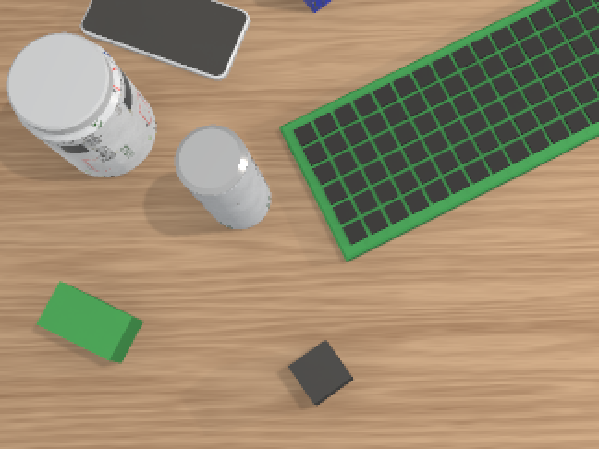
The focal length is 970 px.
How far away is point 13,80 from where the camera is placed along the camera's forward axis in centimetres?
73.4

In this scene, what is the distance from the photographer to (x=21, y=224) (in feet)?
2.797

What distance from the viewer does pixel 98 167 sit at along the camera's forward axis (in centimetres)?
81.4

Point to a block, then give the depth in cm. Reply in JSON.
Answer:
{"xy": [89, 322], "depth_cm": 79.3}

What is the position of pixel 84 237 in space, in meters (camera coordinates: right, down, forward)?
(-0.183, 0.011, 0.844)

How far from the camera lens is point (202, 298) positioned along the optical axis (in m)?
0.822

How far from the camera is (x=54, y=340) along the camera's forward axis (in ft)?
2.719

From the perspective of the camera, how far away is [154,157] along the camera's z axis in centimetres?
85.2

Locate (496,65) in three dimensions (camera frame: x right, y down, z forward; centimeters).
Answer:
(16.9, -13.6, 81.8)

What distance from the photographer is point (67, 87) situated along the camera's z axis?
0.728m

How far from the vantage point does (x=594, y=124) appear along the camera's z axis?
80.1cm

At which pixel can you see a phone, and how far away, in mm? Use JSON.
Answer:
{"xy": [165, 23], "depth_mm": 868}

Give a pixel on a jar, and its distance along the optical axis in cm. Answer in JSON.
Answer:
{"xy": [82, 104], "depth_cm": 72.4}
